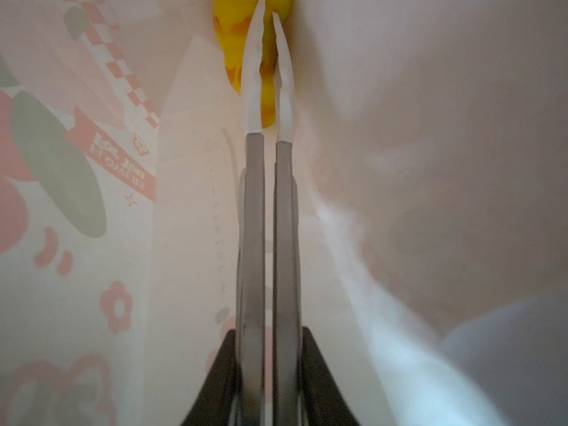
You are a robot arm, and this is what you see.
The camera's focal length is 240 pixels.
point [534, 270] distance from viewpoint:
0.074 meters
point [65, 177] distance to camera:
0.157 meters
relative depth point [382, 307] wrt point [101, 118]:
-0.051 meters
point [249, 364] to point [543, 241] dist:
0.085 meters
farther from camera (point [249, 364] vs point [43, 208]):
point [43, 208]
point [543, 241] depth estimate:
0.070 meters
